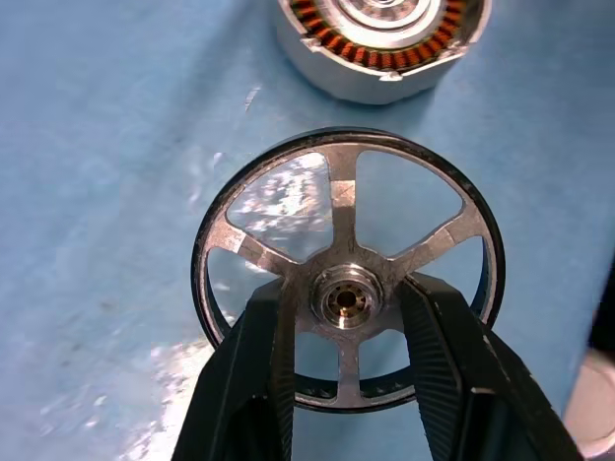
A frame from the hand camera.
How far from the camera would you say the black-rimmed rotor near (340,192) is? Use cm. 9.1 cm.
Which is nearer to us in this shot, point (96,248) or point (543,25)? Point (96,248).
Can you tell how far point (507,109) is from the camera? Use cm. 19.5 cm.
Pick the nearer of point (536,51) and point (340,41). Point (340,41).
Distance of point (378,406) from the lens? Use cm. 9.8 cm.
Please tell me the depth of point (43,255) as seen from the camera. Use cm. 15.6 cm.
